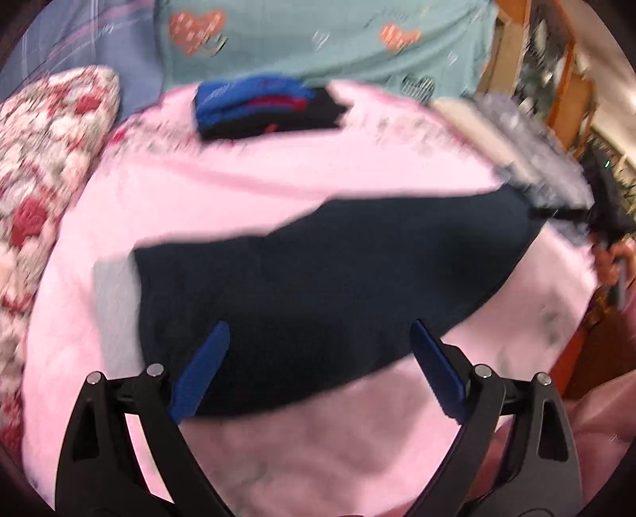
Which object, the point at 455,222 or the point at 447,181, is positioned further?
the point at 447,181

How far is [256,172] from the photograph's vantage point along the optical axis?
1.028 ft

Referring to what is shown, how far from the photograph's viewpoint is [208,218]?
249 millimetres

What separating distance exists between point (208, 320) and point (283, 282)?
6.5 cm

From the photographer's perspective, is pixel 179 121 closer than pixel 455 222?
No

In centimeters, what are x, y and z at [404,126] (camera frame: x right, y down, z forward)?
(21.9, -31.7, 53.0)

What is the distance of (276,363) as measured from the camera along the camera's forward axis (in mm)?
144

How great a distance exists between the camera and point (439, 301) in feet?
0.627

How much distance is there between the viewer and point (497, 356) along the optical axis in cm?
15.4

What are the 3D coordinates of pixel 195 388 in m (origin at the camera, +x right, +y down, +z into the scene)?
(-0.045, 0.051, 0.073)

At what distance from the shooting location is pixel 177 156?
316mm

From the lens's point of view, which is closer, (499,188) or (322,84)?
(499,188)

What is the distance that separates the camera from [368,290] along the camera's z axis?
0.626ft

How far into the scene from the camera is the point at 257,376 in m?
0.137

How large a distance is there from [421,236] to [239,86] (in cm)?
40.4

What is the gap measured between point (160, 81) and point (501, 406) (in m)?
0.706

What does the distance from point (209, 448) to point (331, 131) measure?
48.6 centimetres
